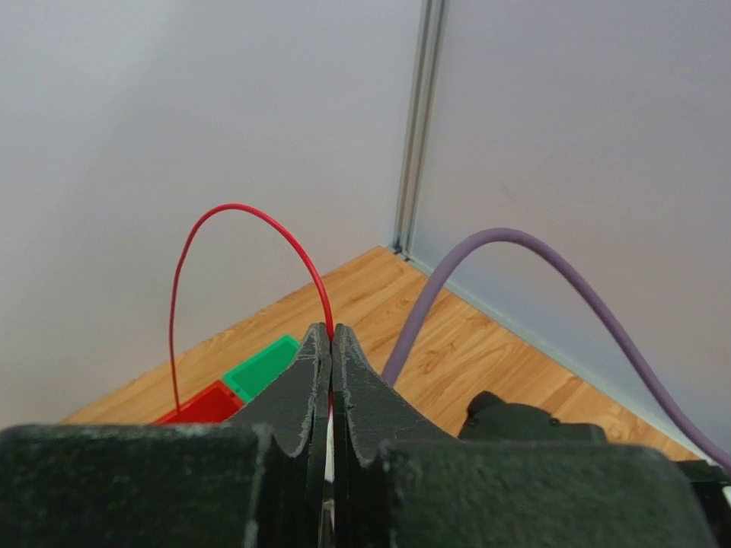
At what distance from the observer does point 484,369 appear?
2.646 ft

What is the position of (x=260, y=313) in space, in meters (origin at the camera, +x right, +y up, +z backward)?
(-0.187, -0.071, -0.866)

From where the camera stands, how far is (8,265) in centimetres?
52.0

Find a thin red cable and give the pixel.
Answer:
(235, 206)

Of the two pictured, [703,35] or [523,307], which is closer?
[703,35]

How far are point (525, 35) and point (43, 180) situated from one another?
647 millimetres

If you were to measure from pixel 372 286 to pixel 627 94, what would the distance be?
19.75 inches

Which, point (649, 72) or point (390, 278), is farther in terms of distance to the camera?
point (390, 278)

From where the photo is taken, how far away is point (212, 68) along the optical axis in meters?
0.58

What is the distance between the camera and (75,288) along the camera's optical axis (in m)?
0.59

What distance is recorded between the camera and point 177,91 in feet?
1.84

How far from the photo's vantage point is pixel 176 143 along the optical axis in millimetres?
592

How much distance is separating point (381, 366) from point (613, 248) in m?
0.39

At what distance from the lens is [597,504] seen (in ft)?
0.10

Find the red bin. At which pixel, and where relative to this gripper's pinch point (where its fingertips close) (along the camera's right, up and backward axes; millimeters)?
[200,406], offset (-209, -155, -490)

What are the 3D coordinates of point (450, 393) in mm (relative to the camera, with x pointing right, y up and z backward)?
(129, -183, -767)

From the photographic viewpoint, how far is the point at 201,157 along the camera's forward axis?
24.80 inches

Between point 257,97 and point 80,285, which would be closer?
point 80,285

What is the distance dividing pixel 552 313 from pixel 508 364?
133 millimetres
